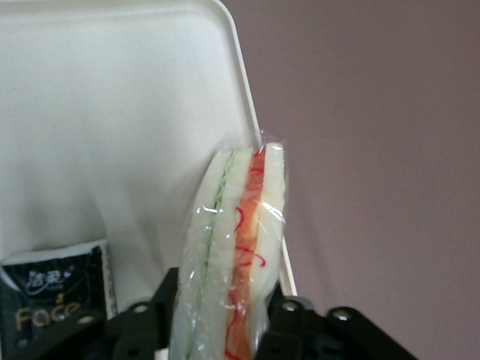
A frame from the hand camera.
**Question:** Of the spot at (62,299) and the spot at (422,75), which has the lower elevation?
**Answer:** It's the spot at (422,75).

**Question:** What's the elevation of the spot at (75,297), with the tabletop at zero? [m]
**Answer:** It's 0.028 m up.

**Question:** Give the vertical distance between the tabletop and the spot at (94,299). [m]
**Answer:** Its height is 0.027 m.

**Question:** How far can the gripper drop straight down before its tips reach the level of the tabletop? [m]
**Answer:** The tips are 0.050 m up.

